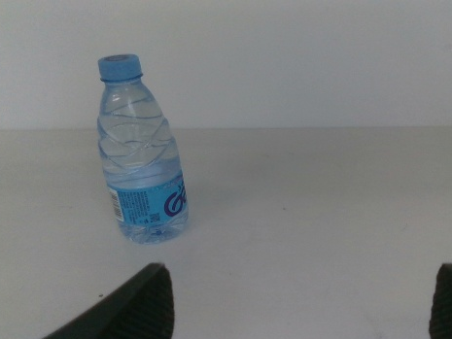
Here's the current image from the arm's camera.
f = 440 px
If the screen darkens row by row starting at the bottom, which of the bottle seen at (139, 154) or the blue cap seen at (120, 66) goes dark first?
The bottle
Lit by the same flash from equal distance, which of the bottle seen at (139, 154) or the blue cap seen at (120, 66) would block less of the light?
The blue cap
